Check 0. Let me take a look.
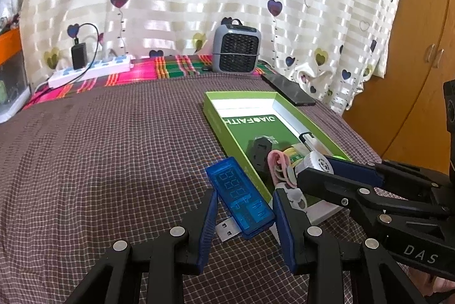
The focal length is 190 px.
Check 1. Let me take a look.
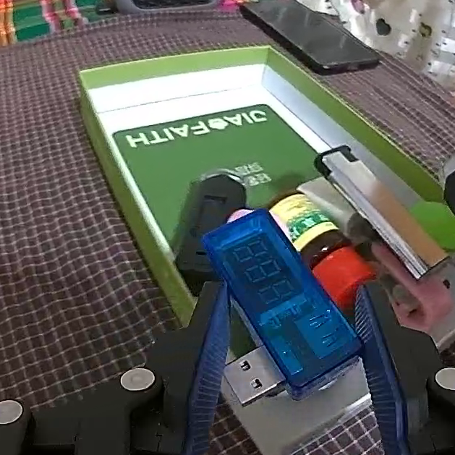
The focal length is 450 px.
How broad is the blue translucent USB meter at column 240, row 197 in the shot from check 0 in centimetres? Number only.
2.1

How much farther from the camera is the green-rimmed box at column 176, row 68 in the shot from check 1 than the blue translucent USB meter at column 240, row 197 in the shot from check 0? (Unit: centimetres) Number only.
17.7

